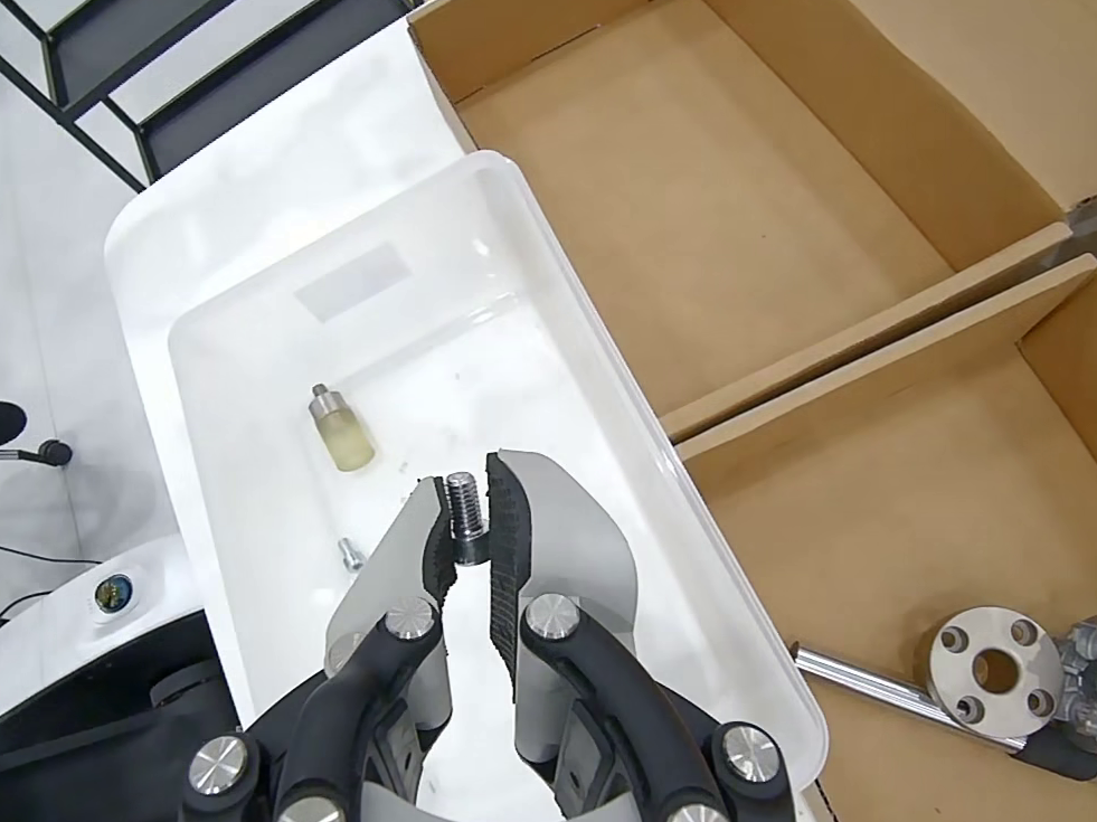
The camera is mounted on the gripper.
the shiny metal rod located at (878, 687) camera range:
25 cm
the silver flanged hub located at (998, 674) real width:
6 cm
